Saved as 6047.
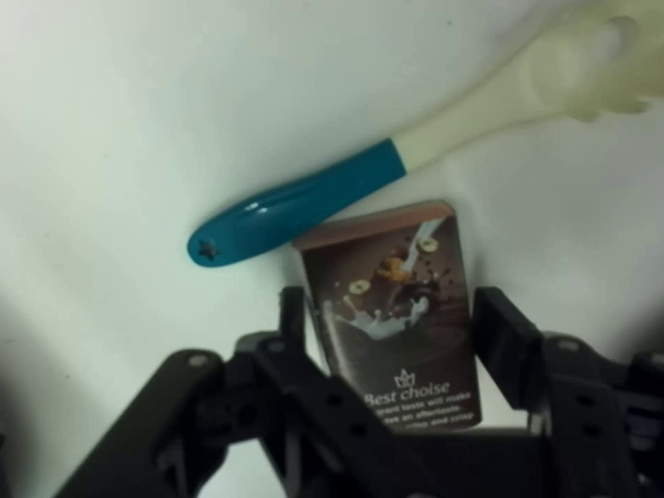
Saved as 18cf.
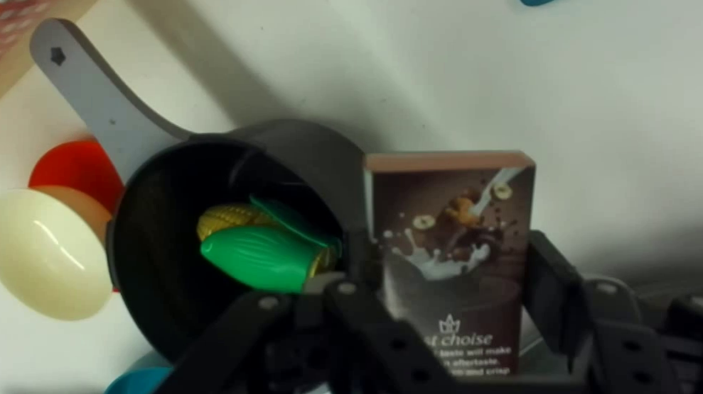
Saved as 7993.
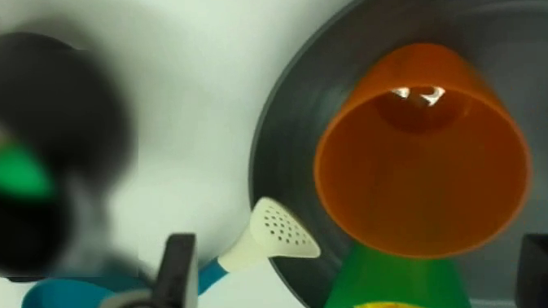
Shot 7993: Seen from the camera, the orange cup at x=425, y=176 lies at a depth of 280 mm.
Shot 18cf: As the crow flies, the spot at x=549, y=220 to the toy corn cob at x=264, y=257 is 144 mm.
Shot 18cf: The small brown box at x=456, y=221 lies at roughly 148 mm from the camera.
